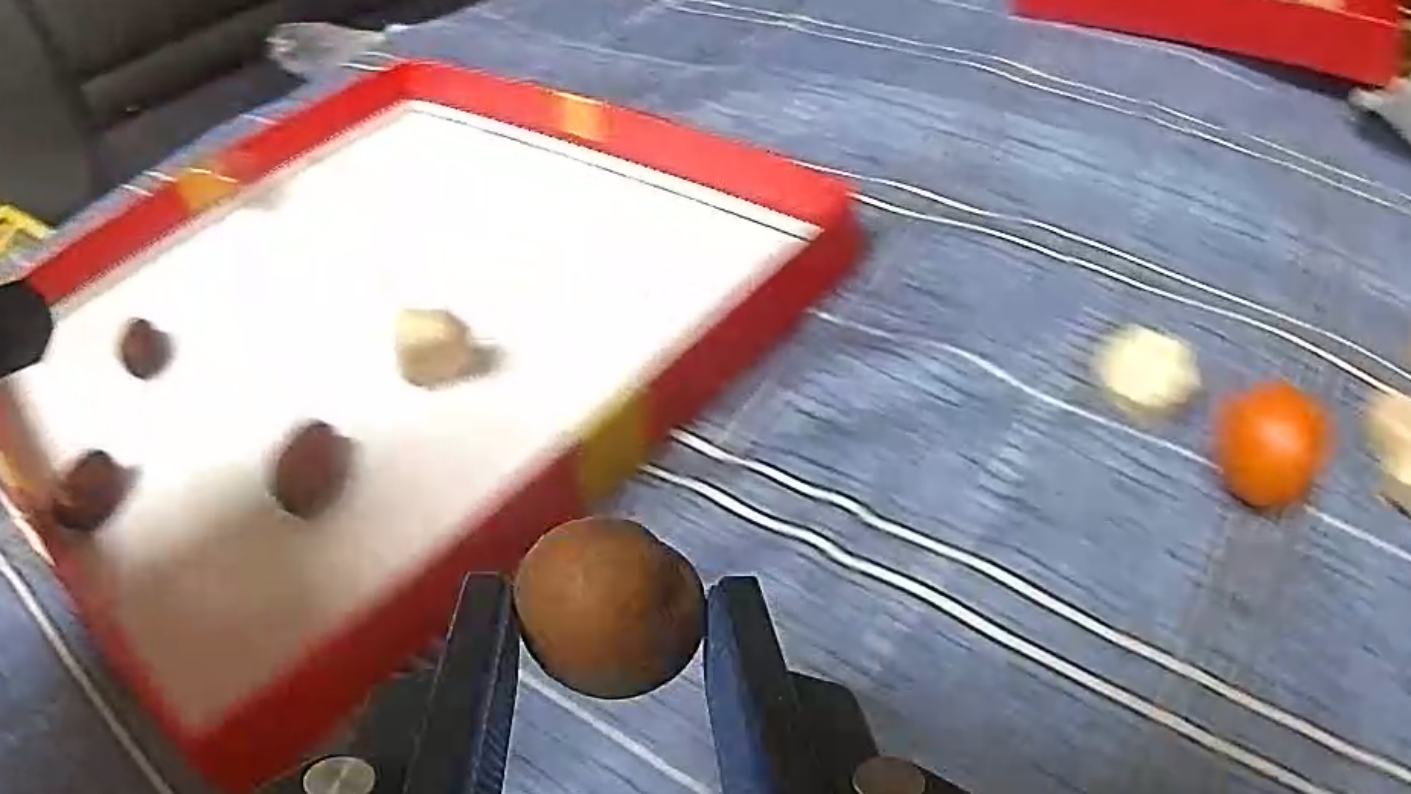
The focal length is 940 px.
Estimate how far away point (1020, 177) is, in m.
0.335
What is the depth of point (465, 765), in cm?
7.9
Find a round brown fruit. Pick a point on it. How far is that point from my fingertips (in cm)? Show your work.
Where the fingertips would meet: pixel (611, 641), depth: about 12.9 cm
Round brown fruit: pixel (611, 630), depth: about 10.8 cm
Ahead = object depth - fingertip depth = 10.8 - 12.9 = -2.1 cm
Right of the fingertips: about 0.0 cm
Down from the fingertips: about -0.7 cm
Total distance = sqrt(ahead^2 + right^2 + down^2) = sqrt((-2.1)^2 + 0.0^2 + (-0.7)^2) = 2.2 cm
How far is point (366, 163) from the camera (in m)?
0.414
